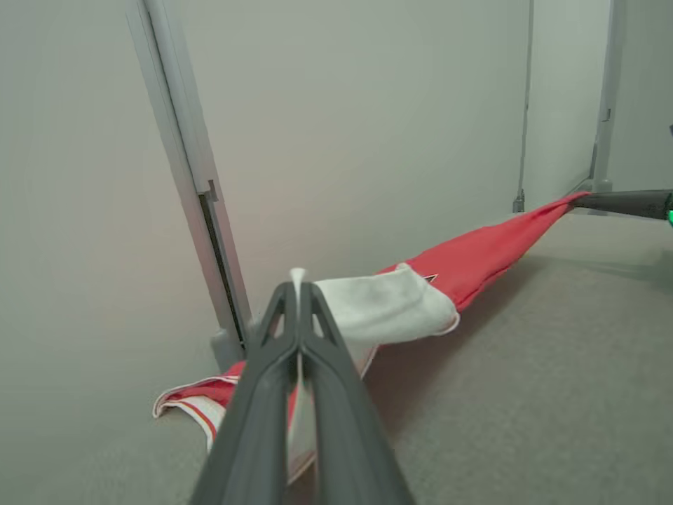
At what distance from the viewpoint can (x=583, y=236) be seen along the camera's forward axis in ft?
1.742

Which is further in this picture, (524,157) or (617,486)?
(524,157)

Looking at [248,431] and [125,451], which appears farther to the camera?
[125,451]

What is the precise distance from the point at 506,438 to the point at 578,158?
139.5cm

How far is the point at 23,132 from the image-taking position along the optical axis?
361mm

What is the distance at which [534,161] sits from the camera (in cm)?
117.2

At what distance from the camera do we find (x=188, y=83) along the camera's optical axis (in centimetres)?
47.3

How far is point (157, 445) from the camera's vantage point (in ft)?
0.804

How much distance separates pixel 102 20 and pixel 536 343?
1.961 feet

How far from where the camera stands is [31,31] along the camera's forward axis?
351mm

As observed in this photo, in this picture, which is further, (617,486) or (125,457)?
(125,457)

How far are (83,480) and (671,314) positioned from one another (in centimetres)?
51.5

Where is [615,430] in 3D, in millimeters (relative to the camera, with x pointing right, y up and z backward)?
(172, -110, -213)

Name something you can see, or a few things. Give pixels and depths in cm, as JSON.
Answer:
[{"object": "red garment", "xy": [472, 255], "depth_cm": 38.9}]

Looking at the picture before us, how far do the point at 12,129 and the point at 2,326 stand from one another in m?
0.240

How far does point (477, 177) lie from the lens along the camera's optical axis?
3.268 ft

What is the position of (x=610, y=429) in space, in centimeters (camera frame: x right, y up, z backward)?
(16.9, -11.0, -21.4)

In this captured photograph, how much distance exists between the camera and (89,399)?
45.4 cm
